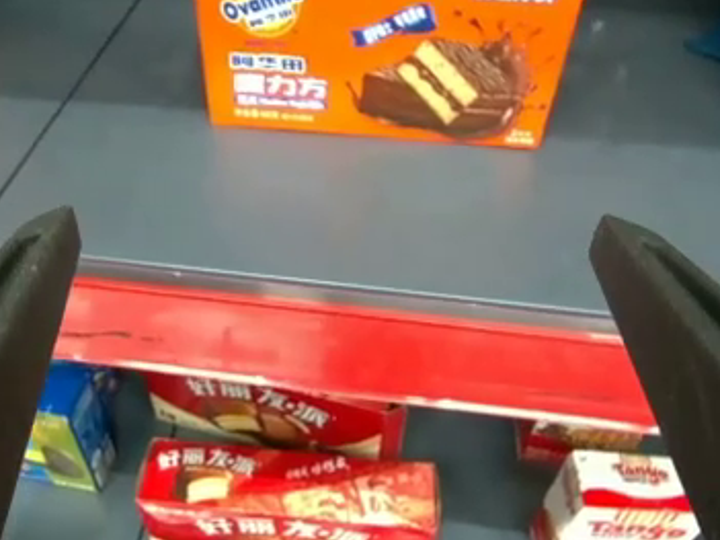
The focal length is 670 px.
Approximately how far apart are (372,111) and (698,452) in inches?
11.56

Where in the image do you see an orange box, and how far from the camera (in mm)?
(388, 25), 335 mm

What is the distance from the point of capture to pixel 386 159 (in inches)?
14.30

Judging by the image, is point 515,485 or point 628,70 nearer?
point 628,70

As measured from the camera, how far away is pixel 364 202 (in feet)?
1.10

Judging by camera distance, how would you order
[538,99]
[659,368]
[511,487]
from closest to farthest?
[659,368] → [538,99] → [511,487]

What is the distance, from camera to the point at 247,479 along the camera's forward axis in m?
0.52

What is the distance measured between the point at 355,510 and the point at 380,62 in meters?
0.33

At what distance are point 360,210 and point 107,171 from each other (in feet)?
0.43

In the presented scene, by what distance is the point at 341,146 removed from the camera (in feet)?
1.20

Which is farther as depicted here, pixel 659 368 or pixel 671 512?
pixel 671 512

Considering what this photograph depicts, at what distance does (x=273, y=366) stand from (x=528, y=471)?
0.43 meters

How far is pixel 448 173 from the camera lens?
35.9 cm

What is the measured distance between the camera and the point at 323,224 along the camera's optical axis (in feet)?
1.06

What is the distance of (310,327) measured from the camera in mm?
290

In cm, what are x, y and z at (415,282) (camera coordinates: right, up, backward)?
(2.3, -0.5, -30.1)

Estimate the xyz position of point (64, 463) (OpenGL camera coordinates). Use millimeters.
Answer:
(-274, -179, -603)

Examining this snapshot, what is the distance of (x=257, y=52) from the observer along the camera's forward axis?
342 mm
